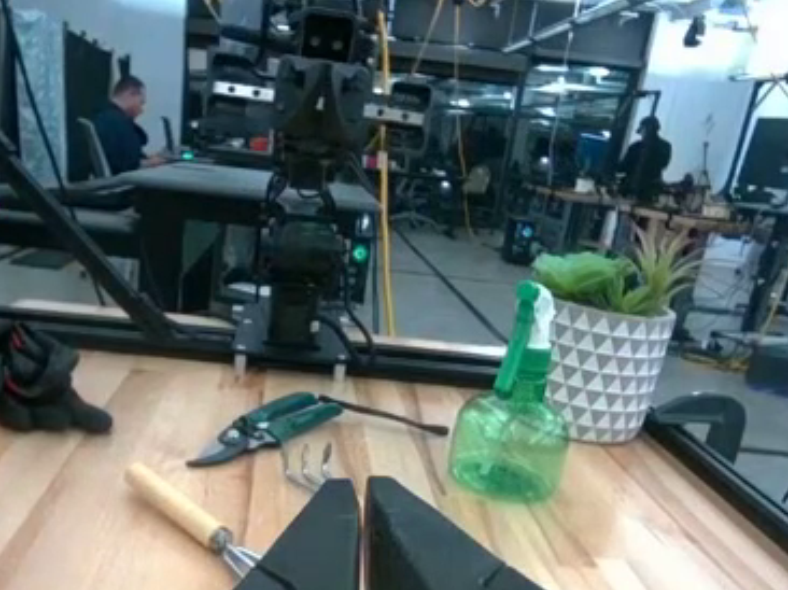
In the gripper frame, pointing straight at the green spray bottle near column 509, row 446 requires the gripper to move down.
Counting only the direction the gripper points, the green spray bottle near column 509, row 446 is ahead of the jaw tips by 364 mm.
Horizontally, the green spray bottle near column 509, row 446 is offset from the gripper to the right.
